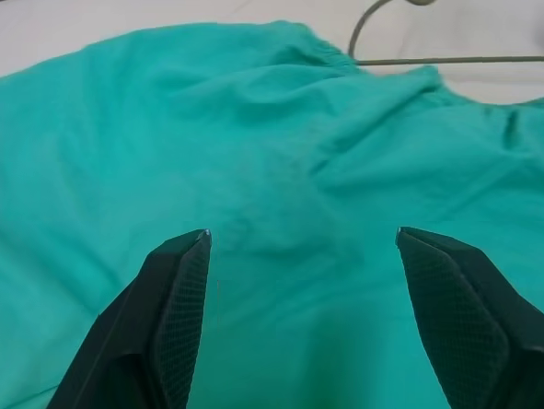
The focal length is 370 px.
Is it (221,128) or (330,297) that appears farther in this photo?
(221,128)

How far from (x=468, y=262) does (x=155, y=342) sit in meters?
0.063

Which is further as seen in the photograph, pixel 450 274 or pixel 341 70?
pixel 341 70

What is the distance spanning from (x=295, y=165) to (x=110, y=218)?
0.100 meters

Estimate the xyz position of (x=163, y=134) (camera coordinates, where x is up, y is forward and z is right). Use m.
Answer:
(0.043, 0.224, -0.067)

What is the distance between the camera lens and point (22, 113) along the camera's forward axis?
0.234 metres

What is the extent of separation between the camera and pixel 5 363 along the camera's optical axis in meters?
0.140

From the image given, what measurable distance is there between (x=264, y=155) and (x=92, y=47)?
0.160 m

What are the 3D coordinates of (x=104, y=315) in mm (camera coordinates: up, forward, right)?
(-21, 68, -31)

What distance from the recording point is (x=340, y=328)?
15.6 cm

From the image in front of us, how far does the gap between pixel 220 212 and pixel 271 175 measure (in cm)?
3.6

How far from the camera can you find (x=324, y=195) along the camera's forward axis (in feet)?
0.628

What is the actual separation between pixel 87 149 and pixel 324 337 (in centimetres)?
17.4

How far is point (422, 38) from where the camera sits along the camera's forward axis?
0.336 m

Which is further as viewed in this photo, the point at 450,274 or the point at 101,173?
the point at 101,173

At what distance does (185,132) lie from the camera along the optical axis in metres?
0.224

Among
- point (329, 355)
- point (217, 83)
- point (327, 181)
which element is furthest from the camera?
point (217, 83)

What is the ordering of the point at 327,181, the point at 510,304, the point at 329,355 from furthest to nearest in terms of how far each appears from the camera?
the point at 327,181 > the point at 329,355 > the point at 510,304

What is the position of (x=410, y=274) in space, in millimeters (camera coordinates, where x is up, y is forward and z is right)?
(-19, 98, 38)

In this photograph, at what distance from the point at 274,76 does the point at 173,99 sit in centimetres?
6.9

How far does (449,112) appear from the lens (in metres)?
0.223

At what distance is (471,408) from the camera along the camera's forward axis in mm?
68

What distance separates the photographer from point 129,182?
19.9 cm
